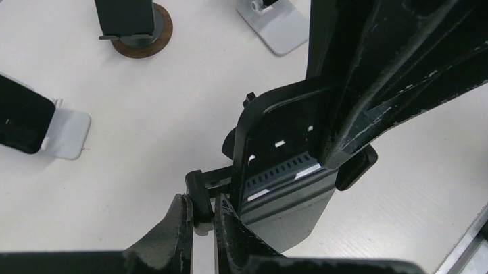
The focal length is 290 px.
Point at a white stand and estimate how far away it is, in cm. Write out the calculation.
Pixel: (67, 133)
Edges: (58, 157), (72, 111)
Size in pixels = sqrt((72 - 58)^2 + (157 - 111)^2) = 48 px
Actual size ≈ 6.5 cm
Distance from the camera = focal length * actual size / size in pixels = 290 * 6.5 / 48 = 39.3 cm
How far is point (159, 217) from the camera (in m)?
0.359
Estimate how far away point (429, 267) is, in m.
0.324
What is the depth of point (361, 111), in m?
0.103
